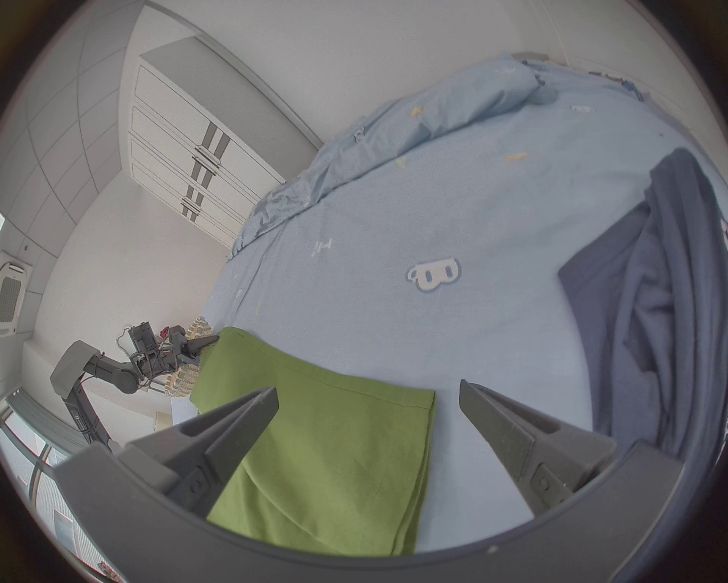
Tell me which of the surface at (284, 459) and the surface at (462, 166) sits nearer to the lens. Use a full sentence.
In the depth comparison of the surface at (284, 459) and the surface at (462, 166), the closer one is the surface at (284, 459).
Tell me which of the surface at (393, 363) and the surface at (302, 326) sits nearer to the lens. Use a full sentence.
In the depth comparison of the surface at (393, 363) and the surface at (302, 326), the closer one is the surface at (393, 363).
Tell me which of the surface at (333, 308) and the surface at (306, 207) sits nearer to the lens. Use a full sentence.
In the depth comparison of the surface at (333, 308) and the surface at (306, 207), the closer one is the surface at (333, 308).
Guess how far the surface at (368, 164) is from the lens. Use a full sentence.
From the lens, the surface at (368, 164) is about 40.6 centimetres away.
